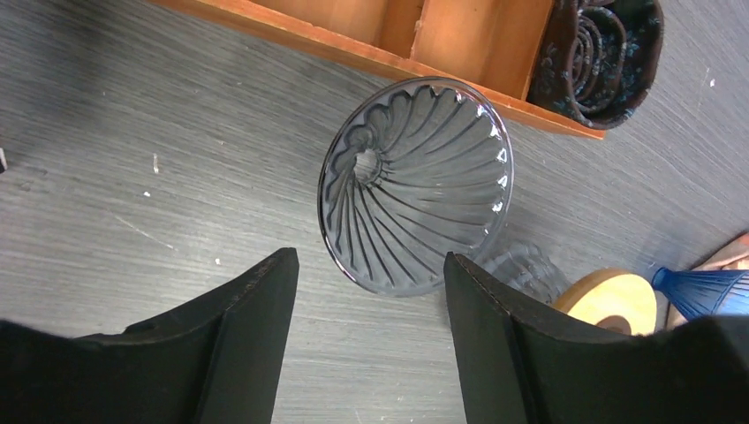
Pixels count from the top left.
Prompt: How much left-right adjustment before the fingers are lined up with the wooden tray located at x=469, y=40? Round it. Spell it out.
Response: Three inches right.

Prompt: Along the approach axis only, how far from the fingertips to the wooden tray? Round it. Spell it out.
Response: Seven inches.

